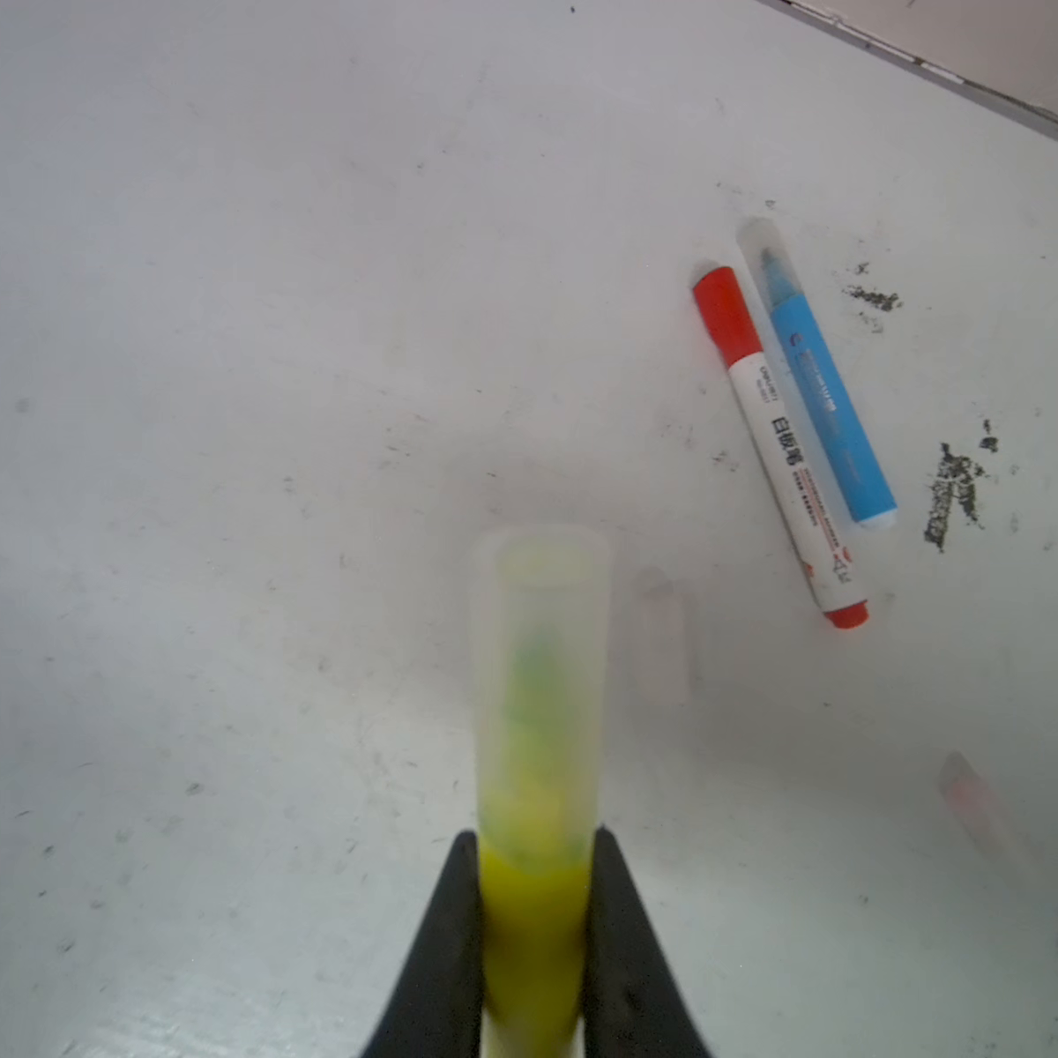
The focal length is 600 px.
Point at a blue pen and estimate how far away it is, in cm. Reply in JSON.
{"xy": [822, 387], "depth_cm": 24.4}
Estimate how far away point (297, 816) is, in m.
0.188
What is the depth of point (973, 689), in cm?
23.9
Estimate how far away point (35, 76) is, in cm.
23.1
